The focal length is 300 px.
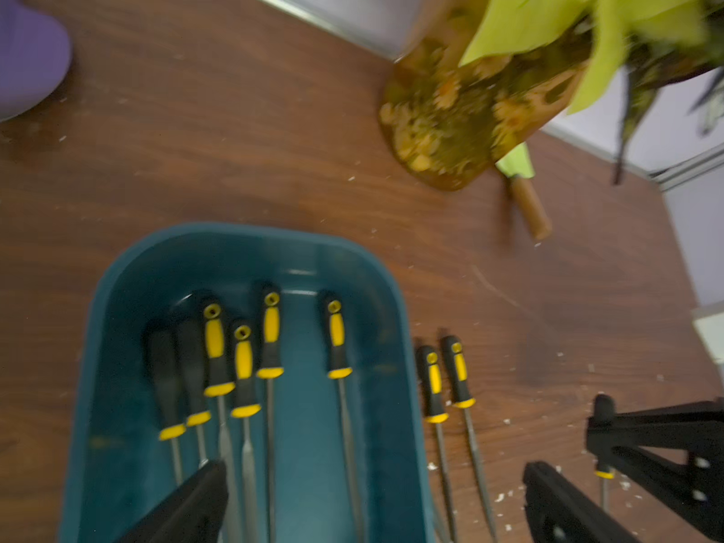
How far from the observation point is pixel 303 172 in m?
0.29

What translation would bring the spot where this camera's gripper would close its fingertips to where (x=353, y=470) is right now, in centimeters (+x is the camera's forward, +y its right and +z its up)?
(12.8, -0.9, -8.2)

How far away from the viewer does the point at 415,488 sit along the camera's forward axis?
0.576 ft

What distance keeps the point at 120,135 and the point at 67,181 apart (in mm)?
47

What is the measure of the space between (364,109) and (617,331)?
45.7 centimetres

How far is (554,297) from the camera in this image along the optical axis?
15.34 inches

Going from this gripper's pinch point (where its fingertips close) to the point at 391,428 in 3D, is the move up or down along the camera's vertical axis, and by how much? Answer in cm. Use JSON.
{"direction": "down", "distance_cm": 4.6}

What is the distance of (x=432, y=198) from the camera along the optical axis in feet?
1.15

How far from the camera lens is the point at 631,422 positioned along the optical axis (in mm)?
211

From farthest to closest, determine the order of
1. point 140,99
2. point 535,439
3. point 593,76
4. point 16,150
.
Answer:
point 535,439
point 140,99
point 16,150
point 593,76

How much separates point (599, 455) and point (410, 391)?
0.17 meters

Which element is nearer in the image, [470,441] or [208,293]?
[208,293]

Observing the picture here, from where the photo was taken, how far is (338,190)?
30.1 centimetres

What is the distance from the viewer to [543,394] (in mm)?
327

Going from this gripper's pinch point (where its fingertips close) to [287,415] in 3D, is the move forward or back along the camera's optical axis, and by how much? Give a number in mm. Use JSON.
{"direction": "forward", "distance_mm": 124}

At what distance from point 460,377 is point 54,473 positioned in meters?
0.28

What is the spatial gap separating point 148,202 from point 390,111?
23.6cm

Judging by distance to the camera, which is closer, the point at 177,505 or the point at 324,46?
the point at 177,505

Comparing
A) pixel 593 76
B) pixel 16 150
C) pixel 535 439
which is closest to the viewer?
pixel 593 76

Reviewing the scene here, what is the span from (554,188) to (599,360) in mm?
246

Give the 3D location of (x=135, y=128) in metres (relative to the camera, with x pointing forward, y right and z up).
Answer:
(0.242, -0.169, 0.099)

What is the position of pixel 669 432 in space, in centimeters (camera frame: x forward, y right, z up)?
(18.9, 20.5, -9.9)

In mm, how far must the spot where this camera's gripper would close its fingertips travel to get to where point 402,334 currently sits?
112

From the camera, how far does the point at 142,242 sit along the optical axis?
15.4 centimetres

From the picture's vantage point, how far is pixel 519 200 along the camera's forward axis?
38.4 cm

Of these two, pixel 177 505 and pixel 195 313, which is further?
pixel 195 313

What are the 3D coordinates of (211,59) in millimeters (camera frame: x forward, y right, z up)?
(292, -134, 177)
